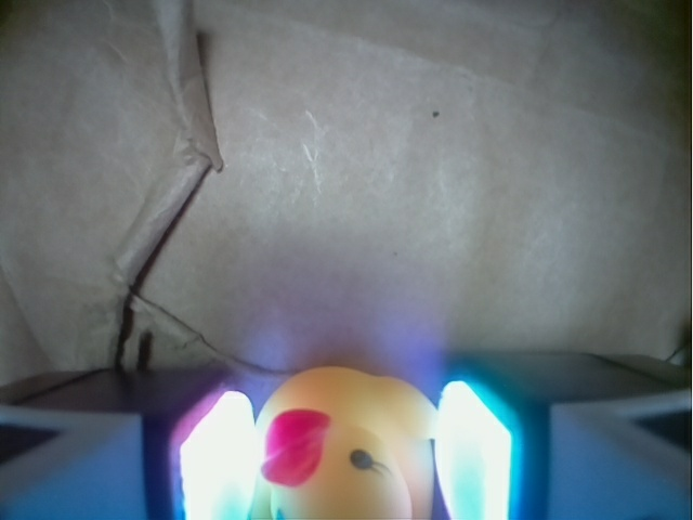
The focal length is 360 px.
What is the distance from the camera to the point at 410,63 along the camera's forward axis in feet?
0.217

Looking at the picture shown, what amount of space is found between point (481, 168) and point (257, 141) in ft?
0.139

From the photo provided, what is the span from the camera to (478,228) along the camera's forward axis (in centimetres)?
6.7

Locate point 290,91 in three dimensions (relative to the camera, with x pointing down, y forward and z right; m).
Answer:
(-0.033, 0.066, -0.007)

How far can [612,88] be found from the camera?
0.064 meters

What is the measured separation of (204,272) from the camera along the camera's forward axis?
68 millimetres

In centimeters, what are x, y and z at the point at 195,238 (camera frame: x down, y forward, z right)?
(-0.5, 6.7, -2.5)

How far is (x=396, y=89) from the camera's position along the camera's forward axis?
66 millimetres

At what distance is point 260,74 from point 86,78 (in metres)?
0.034

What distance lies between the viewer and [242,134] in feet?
0.218

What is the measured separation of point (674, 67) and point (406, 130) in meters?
0.059

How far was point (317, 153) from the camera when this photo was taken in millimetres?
67

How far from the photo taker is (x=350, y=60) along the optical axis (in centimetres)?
6.6

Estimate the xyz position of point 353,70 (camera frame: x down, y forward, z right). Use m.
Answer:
(-0.037, 0.066, 0.005)

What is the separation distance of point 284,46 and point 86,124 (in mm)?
40

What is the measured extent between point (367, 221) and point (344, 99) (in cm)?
2.3

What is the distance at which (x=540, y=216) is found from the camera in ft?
0.216

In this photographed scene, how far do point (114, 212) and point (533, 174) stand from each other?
7.9 centimetres
